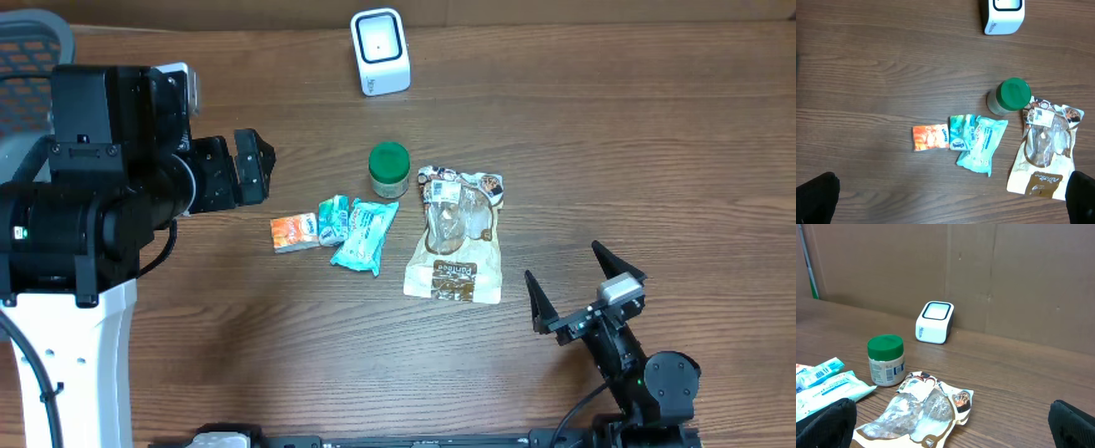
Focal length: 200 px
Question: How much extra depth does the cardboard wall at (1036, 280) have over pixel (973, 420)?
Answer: Approx. 20.0 cm.

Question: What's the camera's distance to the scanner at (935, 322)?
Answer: Approx. 55.4 cm.

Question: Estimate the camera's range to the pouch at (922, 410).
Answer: Approx. 31.2 cm.

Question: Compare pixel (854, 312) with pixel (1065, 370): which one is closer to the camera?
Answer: Pixel (1065, 370).

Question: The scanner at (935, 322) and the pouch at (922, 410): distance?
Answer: Approx. 28.6 cm.

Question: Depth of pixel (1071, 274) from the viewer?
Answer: Approx. 48.4 cm.

